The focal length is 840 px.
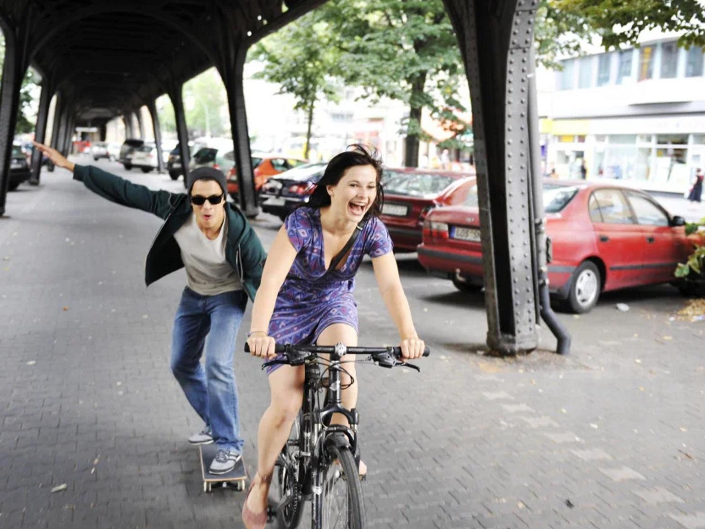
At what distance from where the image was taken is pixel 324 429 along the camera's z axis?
3.27 metres

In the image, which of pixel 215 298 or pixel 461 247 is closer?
pixel 215 298

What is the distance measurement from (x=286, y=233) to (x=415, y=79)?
20987mm

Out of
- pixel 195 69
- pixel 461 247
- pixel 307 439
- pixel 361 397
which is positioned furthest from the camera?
pixel 195 69

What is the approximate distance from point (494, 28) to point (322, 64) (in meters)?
24.2

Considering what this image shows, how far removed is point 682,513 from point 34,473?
3447mm

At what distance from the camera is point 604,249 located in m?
10.2

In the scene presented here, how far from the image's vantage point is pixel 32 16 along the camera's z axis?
22.1 meters

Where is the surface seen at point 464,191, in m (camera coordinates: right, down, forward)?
(1.60, -1.04, 12.05)

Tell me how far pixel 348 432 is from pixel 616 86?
44099 millimetres

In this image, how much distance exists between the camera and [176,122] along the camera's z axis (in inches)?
1436

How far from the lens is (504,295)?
7.79 metres

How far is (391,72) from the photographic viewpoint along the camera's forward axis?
23.1m

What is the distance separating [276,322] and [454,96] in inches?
856

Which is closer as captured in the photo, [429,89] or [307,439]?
[307,439]

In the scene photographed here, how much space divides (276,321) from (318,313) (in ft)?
0.70

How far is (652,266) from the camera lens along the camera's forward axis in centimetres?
1098

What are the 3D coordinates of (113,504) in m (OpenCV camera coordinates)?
(-1.19, 1.20, 4.18)

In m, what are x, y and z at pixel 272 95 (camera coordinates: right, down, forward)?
(-3.41, -7.14, 35.48)

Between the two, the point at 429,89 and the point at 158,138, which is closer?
the point at 429,89

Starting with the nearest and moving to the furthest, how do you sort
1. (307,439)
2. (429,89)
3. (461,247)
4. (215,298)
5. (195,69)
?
(307,439), (215,298), (461,247), (429,89), (195,69)

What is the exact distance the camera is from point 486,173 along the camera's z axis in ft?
25.3

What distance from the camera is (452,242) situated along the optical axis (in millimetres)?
10447
